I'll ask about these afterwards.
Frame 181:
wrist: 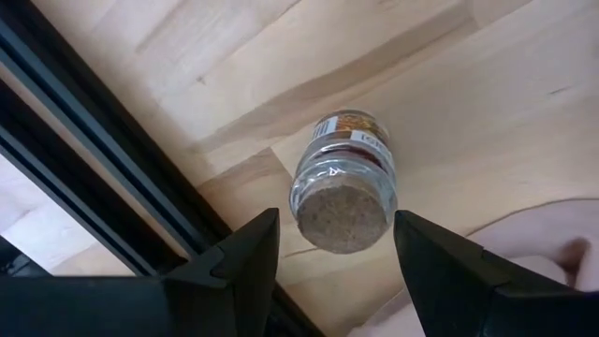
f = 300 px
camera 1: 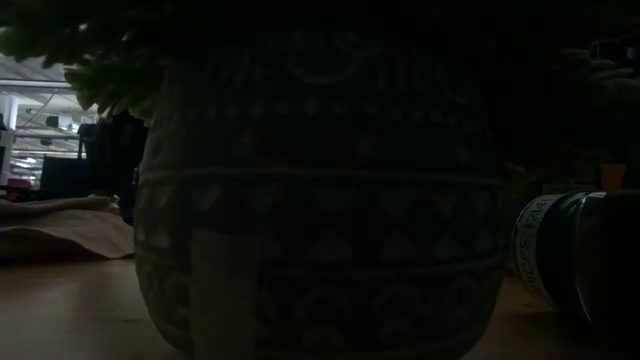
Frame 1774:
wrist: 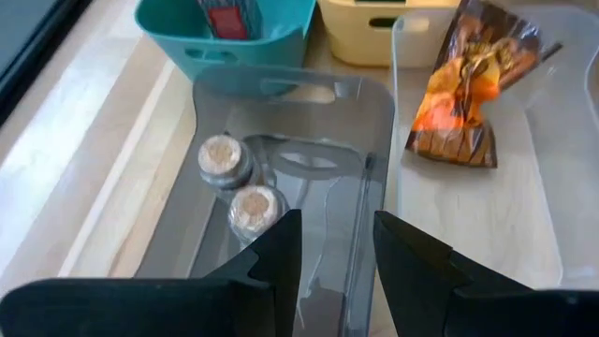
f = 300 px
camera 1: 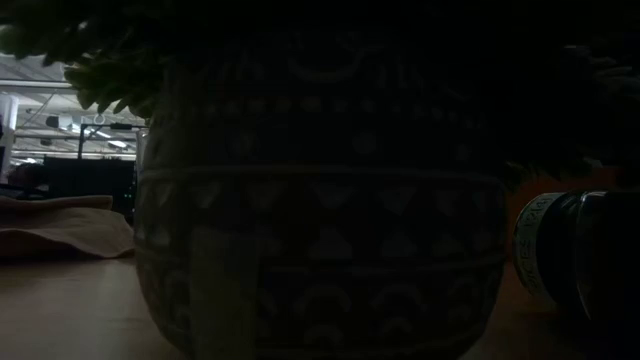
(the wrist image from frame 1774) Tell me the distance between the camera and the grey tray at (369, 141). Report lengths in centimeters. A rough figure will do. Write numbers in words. Twenty-six centimetres
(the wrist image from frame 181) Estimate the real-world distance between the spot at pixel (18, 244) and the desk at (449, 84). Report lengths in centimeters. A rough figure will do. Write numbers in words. Thirty-four centimetres
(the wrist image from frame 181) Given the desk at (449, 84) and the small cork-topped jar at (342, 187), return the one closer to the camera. The small cork-topped jar
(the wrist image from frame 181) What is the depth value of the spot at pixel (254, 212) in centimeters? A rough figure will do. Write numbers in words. Nineteen centimetres
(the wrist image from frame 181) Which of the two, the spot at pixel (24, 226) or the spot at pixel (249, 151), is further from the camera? The spot at pixel (24, 226)
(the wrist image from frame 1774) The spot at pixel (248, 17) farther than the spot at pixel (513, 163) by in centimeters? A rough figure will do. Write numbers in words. Four centimetres
